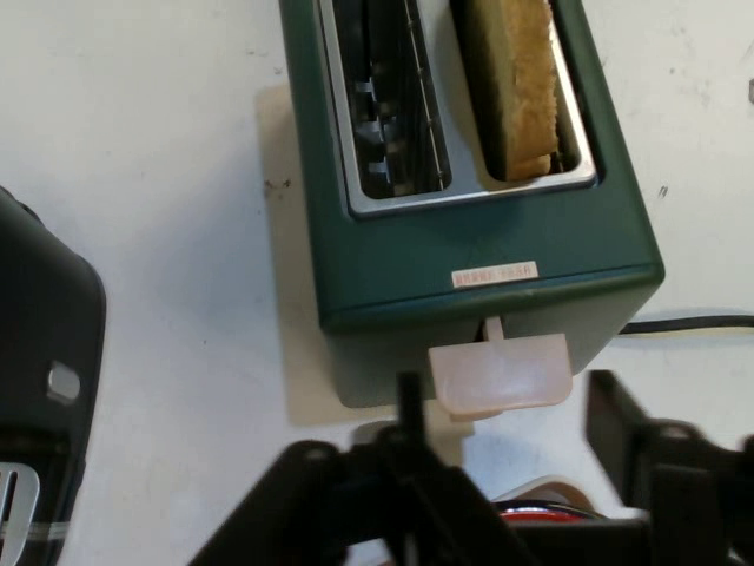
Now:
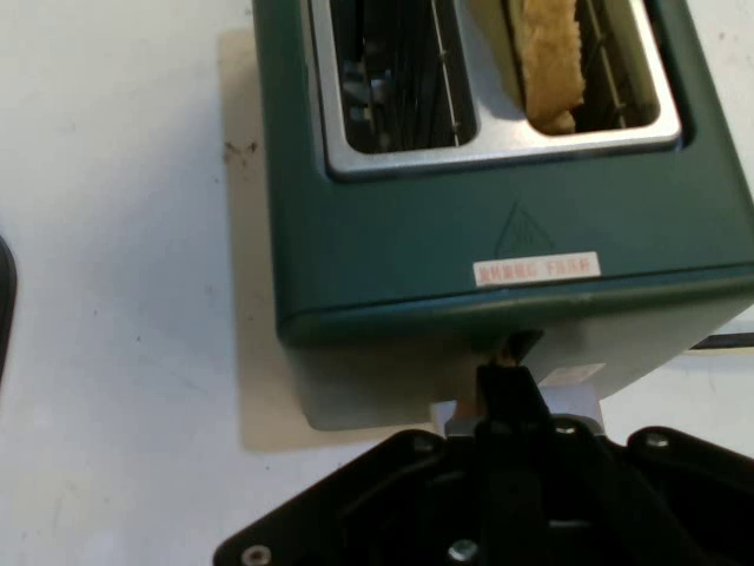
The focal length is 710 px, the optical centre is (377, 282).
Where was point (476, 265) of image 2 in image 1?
[453, 273]
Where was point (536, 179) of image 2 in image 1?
[494, 212]
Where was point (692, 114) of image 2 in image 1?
[603, 160]
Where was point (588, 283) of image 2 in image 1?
[530, 282]
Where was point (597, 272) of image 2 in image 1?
[536, 275]
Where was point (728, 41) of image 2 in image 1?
[680, 75]
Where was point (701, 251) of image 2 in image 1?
[609, 257]
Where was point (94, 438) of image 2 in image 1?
[173, 422]
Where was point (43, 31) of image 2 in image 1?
[112, 95]
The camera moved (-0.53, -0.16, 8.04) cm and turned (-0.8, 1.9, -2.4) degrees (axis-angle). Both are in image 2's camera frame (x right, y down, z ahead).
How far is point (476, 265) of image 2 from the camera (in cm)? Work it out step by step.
Match in image 1: (453, 273)
Lens distortion: small
With the camera's turn undone = (453, 273) rotated by (0.8, -1.9, 2.4) degrees = (430, 266)
Shift in x = 430 − 476 = -46 px
Pixels from centre = 430 − 377 = 53 px
Depth = (focal length × move right − pixels from centre × move ahead) ÷ shift = (710 × (-0.53) − 53 × 8.04) ÷ (-46) = (-376.3 − 426.12) ÷ (-46) = -802.42 ÷ (-46) = 17.4 cm
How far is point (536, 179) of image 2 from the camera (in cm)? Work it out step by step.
Match in image 1: (494, 212)
Lens distortion: small
With the camera's turn undone = (494, 212) rotated by (0.8, -1.9, 2.4) degrees = (473, 207)
Shift in x = 473 − 536 = -63 px
Pixels from centre = 473 − 377 = 96 px
Depth = (focal length × move right − pixels from centre × move ahead) ÷ shift = (710 × (-0.53) − 96 × 8.04) ÷ (-63) = (-376.3 − 771.84) ÷ (-63) = -1148.14 ÷ (-63) = 18.2 cm
